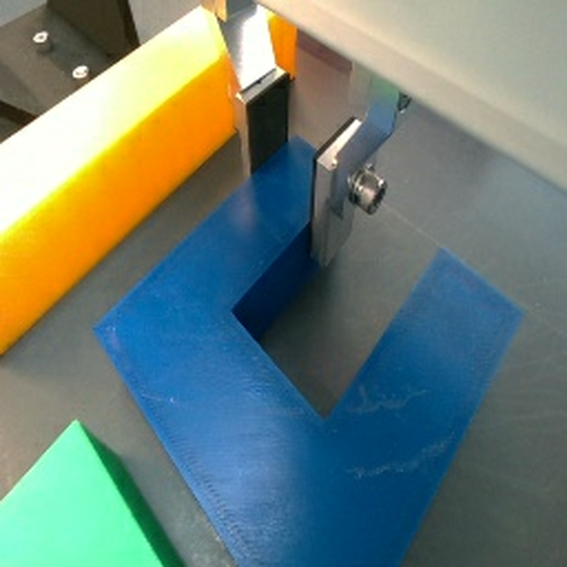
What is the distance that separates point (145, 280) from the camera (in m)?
0.13

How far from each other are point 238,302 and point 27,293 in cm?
8.9

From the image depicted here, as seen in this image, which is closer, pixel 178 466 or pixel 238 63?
pixel 178 466

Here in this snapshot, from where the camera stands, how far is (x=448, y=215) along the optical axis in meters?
0.17

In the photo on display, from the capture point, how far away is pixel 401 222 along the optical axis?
6.57 inches

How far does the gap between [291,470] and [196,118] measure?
0.13m

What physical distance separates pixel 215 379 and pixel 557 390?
12.7 centimetres

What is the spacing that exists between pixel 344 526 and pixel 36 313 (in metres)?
0.14

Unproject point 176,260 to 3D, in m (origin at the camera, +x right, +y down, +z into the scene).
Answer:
(-0.040, -0.007, 0.136)

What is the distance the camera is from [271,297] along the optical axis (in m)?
0.14

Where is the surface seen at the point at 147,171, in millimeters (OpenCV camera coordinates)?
(-61, -39, 162)

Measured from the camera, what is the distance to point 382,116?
11.0 cm

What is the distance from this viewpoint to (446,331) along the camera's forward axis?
4.67 inches

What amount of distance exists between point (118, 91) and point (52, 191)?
48 millimetres

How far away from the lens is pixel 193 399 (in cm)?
11.1

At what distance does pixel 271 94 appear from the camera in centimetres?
14.1

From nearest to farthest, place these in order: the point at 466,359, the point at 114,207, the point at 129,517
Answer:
the point at 129,517 < the point at 466,359 < the point at 114,207

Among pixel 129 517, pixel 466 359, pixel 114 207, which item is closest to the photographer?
pixel 129 517

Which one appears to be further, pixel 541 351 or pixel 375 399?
pixel 541 351

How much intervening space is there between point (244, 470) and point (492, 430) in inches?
3.58

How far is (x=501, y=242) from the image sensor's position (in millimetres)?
160

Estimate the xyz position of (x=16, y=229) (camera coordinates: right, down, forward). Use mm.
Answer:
(-97, -15, 127)

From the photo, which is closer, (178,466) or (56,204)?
(178,466)
